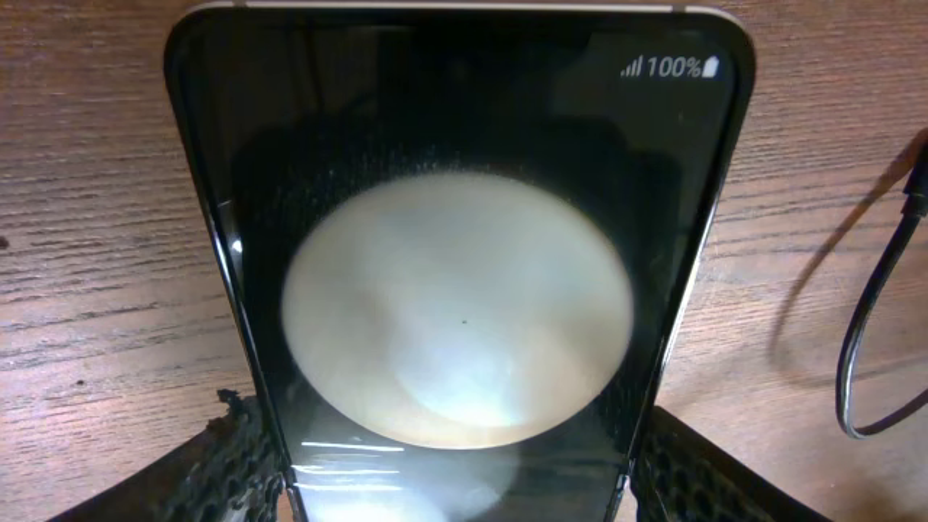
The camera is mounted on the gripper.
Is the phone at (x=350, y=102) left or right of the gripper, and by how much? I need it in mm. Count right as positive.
-14
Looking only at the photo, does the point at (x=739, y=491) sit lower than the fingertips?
yes
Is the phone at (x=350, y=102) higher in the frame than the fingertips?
yes
